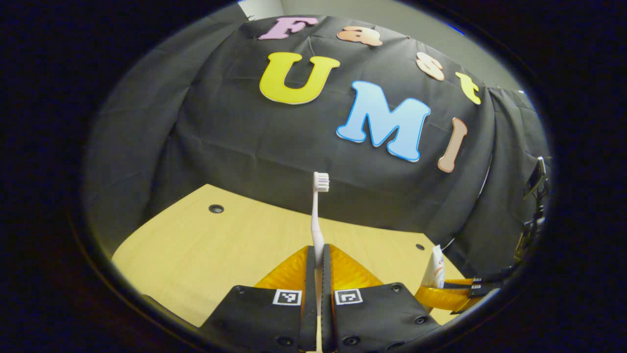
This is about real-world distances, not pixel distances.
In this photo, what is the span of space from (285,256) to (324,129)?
54.5cm

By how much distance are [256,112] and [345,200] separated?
1.957 ft

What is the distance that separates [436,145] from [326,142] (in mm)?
547

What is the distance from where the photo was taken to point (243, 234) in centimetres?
43.7

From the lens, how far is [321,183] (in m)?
0.163

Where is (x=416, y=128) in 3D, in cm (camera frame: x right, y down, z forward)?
(45.9, -27.0, 57.0)

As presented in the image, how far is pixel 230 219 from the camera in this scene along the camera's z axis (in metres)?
0.488

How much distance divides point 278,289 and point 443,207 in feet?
2.907

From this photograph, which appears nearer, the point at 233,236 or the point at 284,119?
the point at 233,236

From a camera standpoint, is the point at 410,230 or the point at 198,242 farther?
the point at 410,230

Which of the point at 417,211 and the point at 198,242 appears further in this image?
the point at 417,211

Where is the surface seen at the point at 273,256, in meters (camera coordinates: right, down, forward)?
(-0.118, 0.242, 0.385)

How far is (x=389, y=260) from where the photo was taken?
1.558 ft

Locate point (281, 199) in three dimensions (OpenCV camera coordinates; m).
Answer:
(-0.153, 0.097, 0.694)

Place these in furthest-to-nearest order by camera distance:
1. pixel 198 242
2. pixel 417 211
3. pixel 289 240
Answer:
1. pixel 417 211
2. pixel 289 240
3. pixel 198 242

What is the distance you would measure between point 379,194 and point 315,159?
34.9 cm

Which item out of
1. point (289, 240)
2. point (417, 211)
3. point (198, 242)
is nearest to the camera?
point (198, 242)

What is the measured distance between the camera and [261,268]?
1.054 feet

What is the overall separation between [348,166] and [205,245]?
0.616 metres

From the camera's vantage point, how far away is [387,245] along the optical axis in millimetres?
577

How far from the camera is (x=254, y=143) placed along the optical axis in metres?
0.628

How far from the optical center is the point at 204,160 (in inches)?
25.30

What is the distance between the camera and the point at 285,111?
1.950 feet
